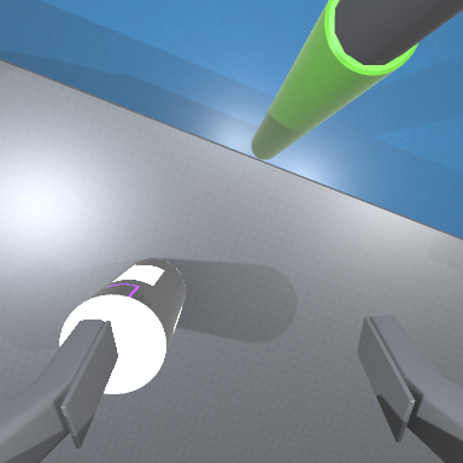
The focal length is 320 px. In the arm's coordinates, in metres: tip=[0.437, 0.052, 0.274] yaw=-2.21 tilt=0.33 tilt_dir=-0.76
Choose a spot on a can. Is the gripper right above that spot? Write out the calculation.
Can: pixel (136, 320)
Spot straight below the gripper: (227, 239)
Gap right in the picture ≈ -0.058 m
Gap up in the picture ≈ -0.032 m
Picture right, in the arm's axes = (cos(yaw), sin(yaw)) = (cos(-2.21), sin(-2.21)) = (-0.597, -0.803)
Picture up, in the arm's axes = (-sin(yaw), cos(yaw)) = (0.803, -0.597)
Move = gap right · picture right + gap up · picture up = -0.058 · (-0.597, -0.803) + (-0.032) · (0.803, -0.597) = (0.009, 0.066) m
Target = tip + move = (0.437, 0.052) + (0.009, 0.066) = (0.446, 0.118) m
Length of the move = √(0.009² + 0.066²) = 0.067 m
Lined up (within 0.02 m)? 0.067 ≥ 0.02, so no
